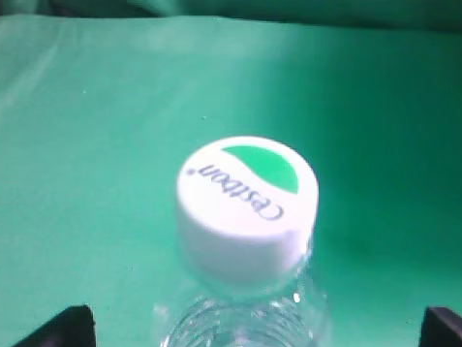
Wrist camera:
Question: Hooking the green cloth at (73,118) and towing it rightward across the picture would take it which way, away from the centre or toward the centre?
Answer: toward the centre

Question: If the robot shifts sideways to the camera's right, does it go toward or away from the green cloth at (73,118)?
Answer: away from

